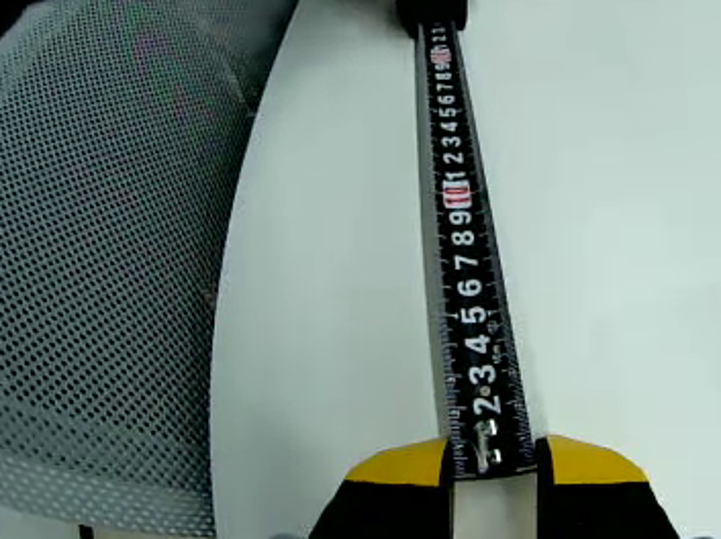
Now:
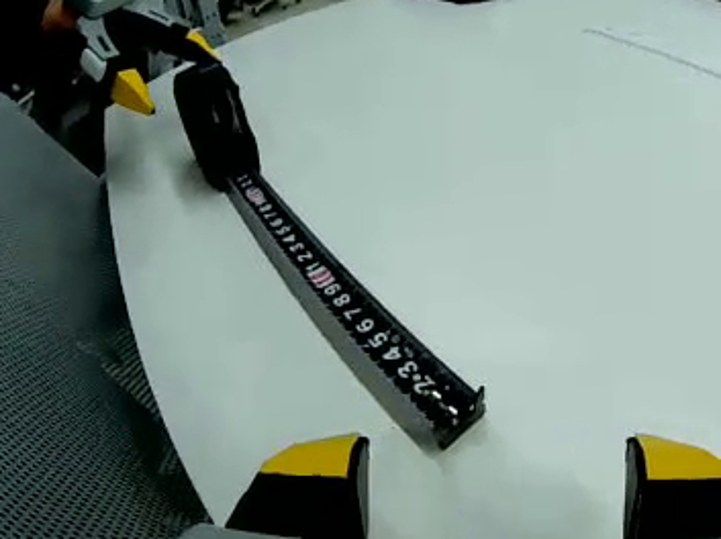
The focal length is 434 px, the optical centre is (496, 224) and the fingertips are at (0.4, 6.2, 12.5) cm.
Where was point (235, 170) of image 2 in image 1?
[432, 19]
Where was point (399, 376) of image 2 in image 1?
[467, 378]
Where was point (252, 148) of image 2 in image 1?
out of view
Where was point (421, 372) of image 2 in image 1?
[494, 388]
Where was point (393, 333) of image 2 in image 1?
[493, 318]
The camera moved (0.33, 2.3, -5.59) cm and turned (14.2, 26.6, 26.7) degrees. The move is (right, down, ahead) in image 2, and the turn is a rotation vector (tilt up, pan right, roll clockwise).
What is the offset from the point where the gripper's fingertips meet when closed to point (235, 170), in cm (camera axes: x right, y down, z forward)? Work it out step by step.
In image 1: (432, 19)
Lens distortion: too large to triangulate
Estimated depth ~ 26.6 cm
Right of the camera ~ -18.4 cm
Down from the camera ~ -3.8 cm
From the fingertips = (right, down, depth) - fingertips = (-18.4, -3.8, 26.6) - (0.4, 6.2, 12.5) = (-18.8, -10.0, 14.1) cm
Would closing now pinch that exact spot? no
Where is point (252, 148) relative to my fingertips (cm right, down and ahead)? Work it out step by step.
In image 1: out of view, so can't triangulate
Estimated depth ~ 27.1 cm
Right of the camera ~ -17.4 cm
Down from the camera ~ -5.5 cm
From the fingertips = (right, down, depth) - fingertips = (-17.4, -5.5, 27.1) - (0.4, 6.2, 12.5) = (-17.8, -11.7, 14.6) cm
Would closing now pinch that exact spot? no
